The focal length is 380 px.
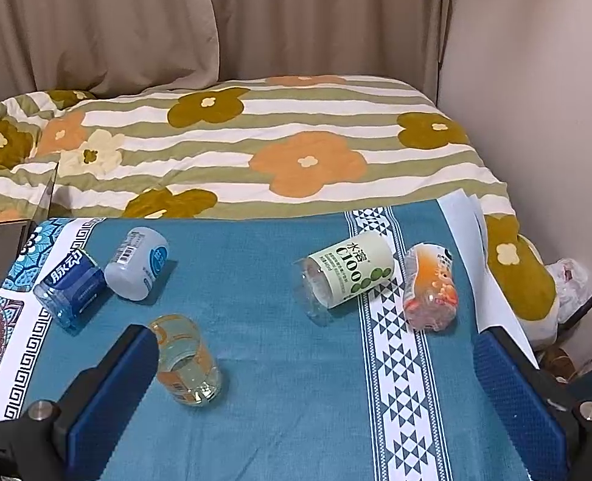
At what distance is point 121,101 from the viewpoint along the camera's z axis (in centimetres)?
122.0

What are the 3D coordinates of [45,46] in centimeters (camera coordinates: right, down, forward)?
(-108.9, -80.6, 117.2)

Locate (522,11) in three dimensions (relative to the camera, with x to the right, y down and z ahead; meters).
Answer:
(0.624, -0.629, 0.749)

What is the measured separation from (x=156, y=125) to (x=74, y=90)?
2.337ft

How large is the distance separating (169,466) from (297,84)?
1.234m

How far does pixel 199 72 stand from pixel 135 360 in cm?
142.3

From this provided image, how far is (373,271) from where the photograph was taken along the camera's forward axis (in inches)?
15.59

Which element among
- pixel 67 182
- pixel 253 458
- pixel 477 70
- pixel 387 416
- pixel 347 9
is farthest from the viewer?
pixel 347 9

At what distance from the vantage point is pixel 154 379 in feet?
1.177

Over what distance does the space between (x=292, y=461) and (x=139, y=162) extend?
92.8 centimetres

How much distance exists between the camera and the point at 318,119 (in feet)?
3.538

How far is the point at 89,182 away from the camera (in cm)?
93.8

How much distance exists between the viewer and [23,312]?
414mm

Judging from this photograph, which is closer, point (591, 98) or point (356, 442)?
point (356, 442)

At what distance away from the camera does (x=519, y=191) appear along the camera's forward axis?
94.6 cm

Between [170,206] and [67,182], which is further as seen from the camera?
[67,182]

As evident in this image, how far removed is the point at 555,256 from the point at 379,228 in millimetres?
638

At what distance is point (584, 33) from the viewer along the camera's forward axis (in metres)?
0.556

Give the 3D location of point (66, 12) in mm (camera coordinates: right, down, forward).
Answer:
(-961, -914, 1107)

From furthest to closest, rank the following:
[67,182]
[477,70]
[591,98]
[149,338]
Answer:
[477,70] → [67,182] → [591,98] → [149,338]

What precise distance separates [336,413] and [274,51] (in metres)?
1.411

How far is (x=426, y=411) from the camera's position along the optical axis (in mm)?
324

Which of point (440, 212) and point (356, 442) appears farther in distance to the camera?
point (440, 212)
